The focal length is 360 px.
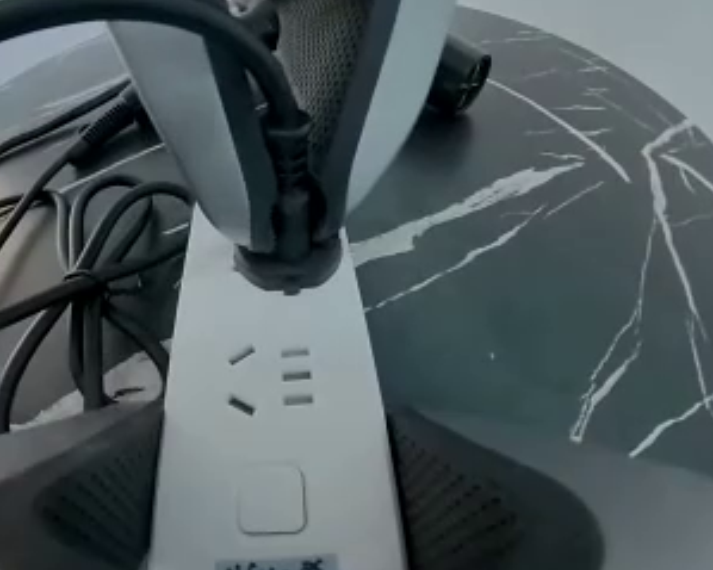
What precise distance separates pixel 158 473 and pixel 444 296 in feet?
0.366

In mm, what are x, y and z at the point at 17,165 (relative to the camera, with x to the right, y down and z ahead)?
(-242, -79, 180)

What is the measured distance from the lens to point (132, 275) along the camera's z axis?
0.124 m

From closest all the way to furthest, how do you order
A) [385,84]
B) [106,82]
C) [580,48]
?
[385,84]
[106,82]
[580,48]

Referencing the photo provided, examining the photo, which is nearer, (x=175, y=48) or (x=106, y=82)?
(x=175, y=48)

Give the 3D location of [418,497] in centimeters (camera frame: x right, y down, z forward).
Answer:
(1.5, 4.7, 7.7)

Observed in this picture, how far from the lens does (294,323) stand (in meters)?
0.101

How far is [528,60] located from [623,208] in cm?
21.4

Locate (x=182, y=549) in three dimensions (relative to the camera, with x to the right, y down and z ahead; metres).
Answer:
(-0.036, 0.061, 0.068)

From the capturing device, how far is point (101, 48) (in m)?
0.321

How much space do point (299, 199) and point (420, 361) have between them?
7.2cm

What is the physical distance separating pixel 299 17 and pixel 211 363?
0.100 metres

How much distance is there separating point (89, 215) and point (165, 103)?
136mm

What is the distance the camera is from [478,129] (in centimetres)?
21.6

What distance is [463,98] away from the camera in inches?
8.22

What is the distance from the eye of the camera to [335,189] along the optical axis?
86 millimetres

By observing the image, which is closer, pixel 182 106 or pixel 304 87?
pixel 182 106

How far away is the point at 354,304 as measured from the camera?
0.106 meters

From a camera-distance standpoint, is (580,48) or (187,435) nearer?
(187,435)

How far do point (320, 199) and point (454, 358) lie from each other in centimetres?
7.5

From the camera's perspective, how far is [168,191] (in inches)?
5.92

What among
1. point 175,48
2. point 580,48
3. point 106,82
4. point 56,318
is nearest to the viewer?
point 175,48

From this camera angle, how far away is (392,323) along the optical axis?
133 mm
